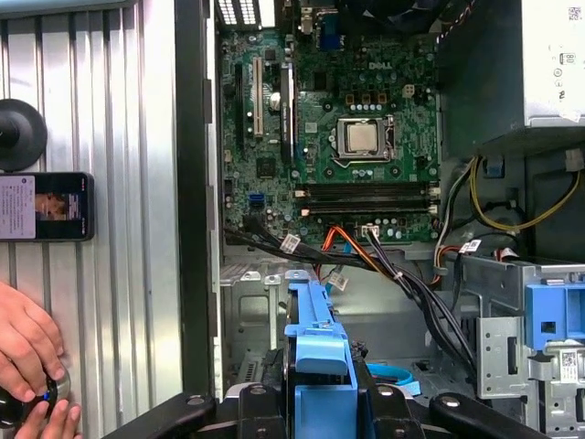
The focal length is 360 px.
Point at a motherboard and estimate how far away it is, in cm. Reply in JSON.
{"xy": [330, 142], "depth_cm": 40.5}
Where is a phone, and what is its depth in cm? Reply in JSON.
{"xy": [46, 206], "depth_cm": 40.8}
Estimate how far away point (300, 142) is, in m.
0.406
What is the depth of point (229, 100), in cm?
40.5
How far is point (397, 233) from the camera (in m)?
0.400
